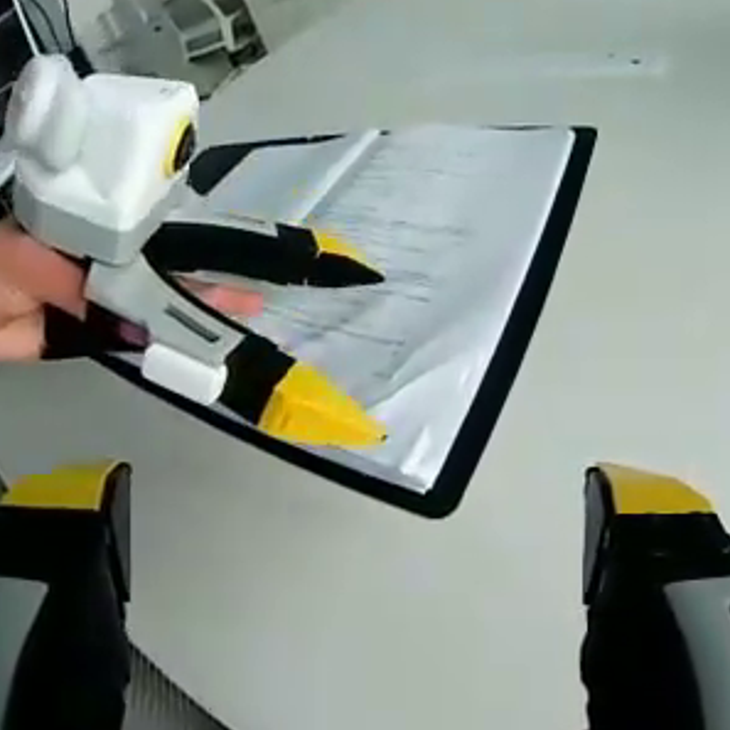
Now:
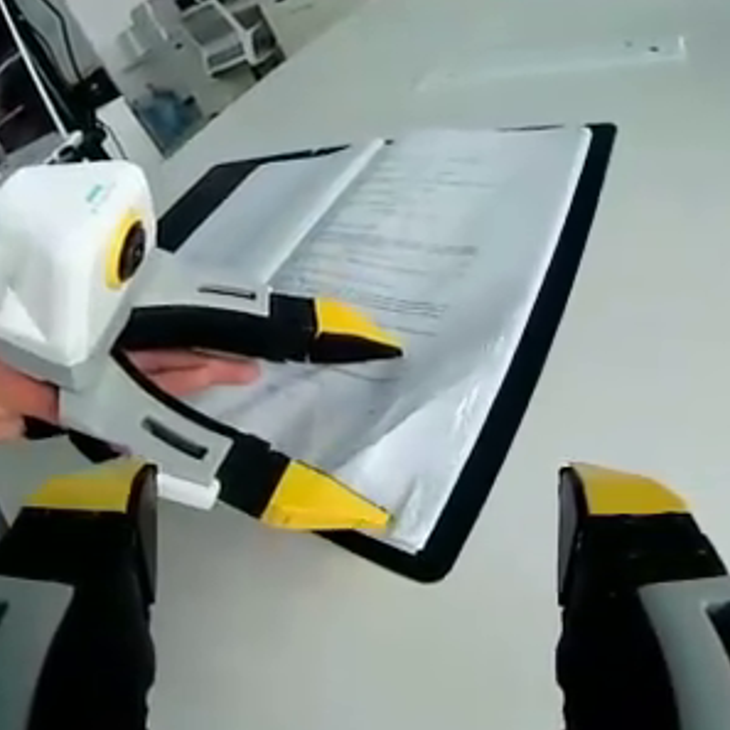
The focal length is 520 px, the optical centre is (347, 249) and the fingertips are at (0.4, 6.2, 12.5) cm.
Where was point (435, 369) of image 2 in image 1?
[433, 334]
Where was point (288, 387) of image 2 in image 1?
[297, 340]
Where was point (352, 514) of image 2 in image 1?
[356, 424]
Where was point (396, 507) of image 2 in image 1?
[404, 452]
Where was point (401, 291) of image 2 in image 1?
[400, 264]
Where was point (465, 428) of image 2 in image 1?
[465, 390]
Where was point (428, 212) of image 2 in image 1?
[424, 197]
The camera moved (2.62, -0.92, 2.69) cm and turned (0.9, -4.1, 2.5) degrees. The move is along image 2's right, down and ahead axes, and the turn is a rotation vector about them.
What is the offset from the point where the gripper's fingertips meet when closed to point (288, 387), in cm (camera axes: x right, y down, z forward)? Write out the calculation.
Match in image 1: (297, 340)
Lens distortion: small
With the camera's turn undone = (297, 340) rotated by (-0.9, 4.1, -2.5) degrees = (338, 349)
Disparity in x = 338 - 288 = 50 px
Pixels from centre = 338 - 347 = -9 px
Depth = (focal length * move right - pixels from centre * move ahead) / disparity = (520 * 2.62 - (-9) * 2.69) / 50 = (1362.4 - (-24.21)) / 50 = 1386.61 / 50 = 27.7 cm
Right of the camera: about -3.2 cm
Down from the camera: about 7.6 cm
Offset = (right, down, depth) - fingertips = (-3.2, 7.6, 27.7) - (0.4, 6.2, 12.5) = (-3.6, 1.4, 15.2) cm
Between the fingers? no
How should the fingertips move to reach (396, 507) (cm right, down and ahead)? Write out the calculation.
Match in image 1: (404, 452)
Lens distortion: large, but it mostly cancels out here
With the camera's turn undone = (404, 452) rotated by (-0.9, 4.1, -2.5) degrees = (452, 460)
Disparity in x = 452 - 396 = 56 px
Pixels from centre = 452 - 347 = 105 px
Depth = (focal length * move right - pixels from centre * move ahead) / disparity = (520 * 2.62 - 105 * 2.69) / 56 = (1362.4 - 282.45) / 56 = 1079.95 / 56 = 19.3 cm
Right of the camera: about 2.0 cm
Down from the camera: about 10.6 cm
Offset = (right, down, depth) - fingertips = (2.0, 10.6, 19.3) - (0.4, 6.2, 12.5) = (1.6, 4.4, 6.8) cm
Between the fingers? no
